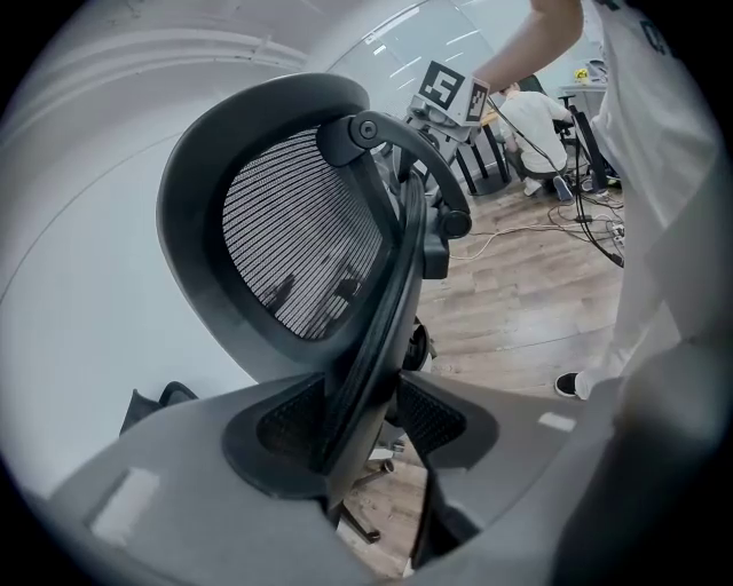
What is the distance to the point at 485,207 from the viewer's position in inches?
59.96

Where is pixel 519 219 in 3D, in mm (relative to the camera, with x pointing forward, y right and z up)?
(1114, 1319, 591)

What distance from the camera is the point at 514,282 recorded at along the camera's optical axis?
902mm

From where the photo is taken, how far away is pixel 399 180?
0.282 m

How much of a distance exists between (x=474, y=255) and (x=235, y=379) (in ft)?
6.177

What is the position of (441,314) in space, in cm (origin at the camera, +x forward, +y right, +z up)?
(121.3, 57.7, -19.1)

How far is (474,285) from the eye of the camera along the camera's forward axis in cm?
113.4

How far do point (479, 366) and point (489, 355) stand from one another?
84mm

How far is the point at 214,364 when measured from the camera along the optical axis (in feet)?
2.268

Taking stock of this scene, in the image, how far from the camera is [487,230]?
1339 millimetres

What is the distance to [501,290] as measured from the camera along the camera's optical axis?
953mm

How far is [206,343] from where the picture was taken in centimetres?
69.0

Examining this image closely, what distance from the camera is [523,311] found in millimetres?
763

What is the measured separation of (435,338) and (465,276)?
21.72 inches

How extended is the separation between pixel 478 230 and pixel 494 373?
1292 mm

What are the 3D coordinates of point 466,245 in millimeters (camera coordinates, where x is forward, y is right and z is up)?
(1433, 948, 399)

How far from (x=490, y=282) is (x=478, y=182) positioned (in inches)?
65.76
